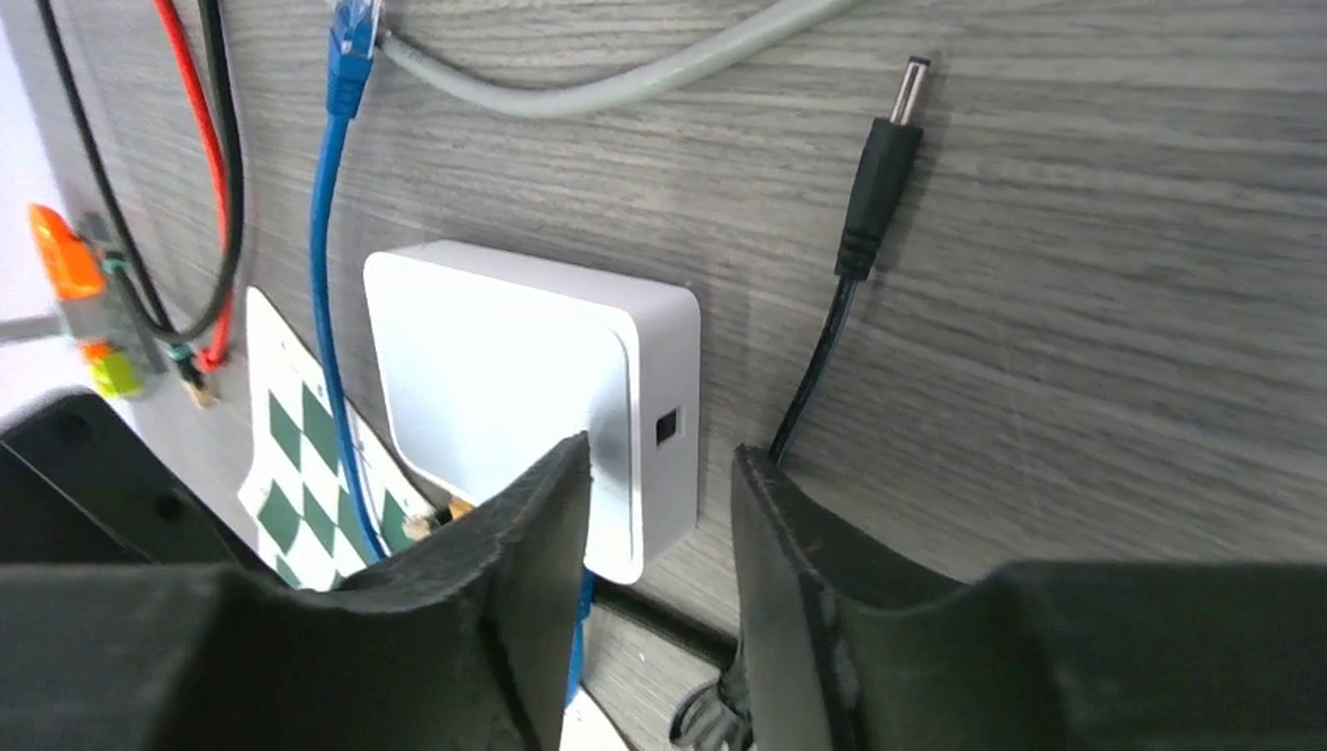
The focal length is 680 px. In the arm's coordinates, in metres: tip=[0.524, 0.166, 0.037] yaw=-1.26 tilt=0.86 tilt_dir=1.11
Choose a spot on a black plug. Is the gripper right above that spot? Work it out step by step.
Black plug: at (895, 136)
Spot straight below the gripper: (653, 454)
Error right in the picture ≈ 0.044 m
Error up in the picture ≈ 0.067 m
Picture right, in the arm's axes = (cos(yaw), sin(yaw)) = (cos(-1.26), sin(-1.26)) = (0.306, -0.952)
Picture up, in the arm's axes = (-sin(yaw), cos(yaw)) = (0.952, 0.306)
Move = error right × picture right + error up × picture up = 0.044 × (0.306, -0.952) + 0.067 × (0.952, 0.306) = (0.077, -0.021) m
Goal = tip + move = (0.524, 0.166) + (0.077, -0.021) = (0.601, 0.145) m
Length of the move = √(0.077² + (-0.021)²) = 0.080 m
Lined up (within 0.02 m)? 0.080 ≥ 0.02, so no
